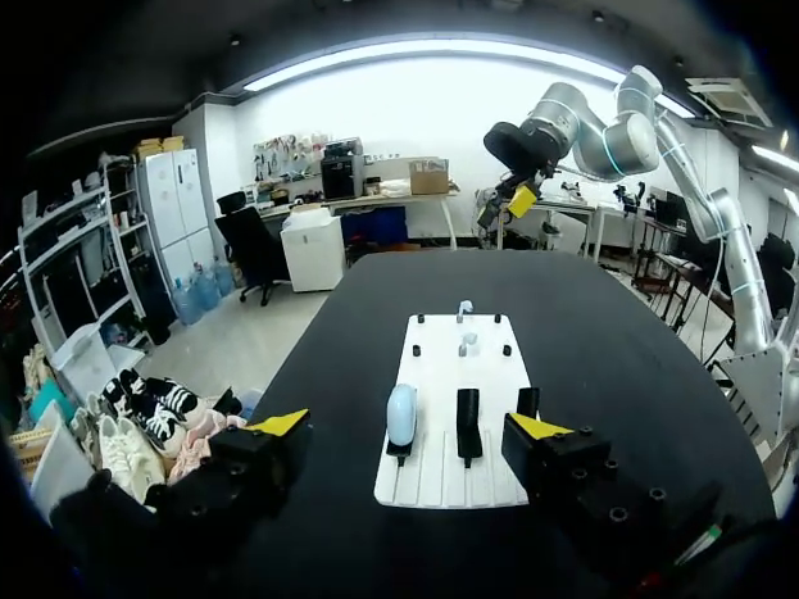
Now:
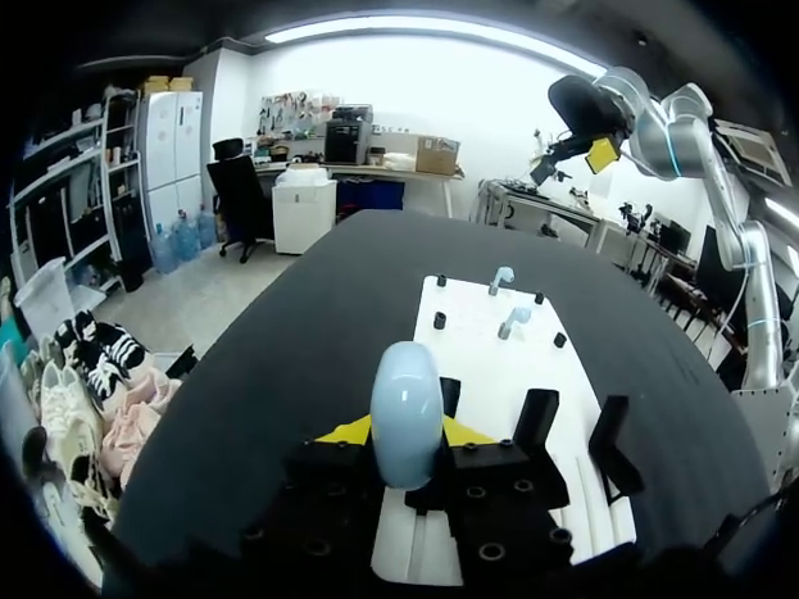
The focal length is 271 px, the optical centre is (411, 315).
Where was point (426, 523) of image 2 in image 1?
[402, 468]
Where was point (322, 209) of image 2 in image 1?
[331, 245]
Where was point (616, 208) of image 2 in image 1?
[610, 192]
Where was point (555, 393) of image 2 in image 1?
[475, 390]
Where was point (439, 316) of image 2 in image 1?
[415, 347]
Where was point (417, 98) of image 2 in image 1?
[400, 122]
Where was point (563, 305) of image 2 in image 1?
[522, 319]
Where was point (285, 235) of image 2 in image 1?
[300, 275]
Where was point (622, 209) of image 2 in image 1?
[616, 192]
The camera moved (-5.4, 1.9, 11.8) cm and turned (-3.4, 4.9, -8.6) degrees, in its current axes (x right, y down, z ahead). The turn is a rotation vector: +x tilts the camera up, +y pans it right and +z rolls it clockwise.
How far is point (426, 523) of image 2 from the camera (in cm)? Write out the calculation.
Same point in image 1: (402, 468)
Lens distortion: too large to triangulate
Depth ≈ 10.4 cm
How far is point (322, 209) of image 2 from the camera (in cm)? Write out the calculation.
Same point in image 1: (331, 245)
Lens distortion: too large to triangulate
Depth ≈ 193.6 cm
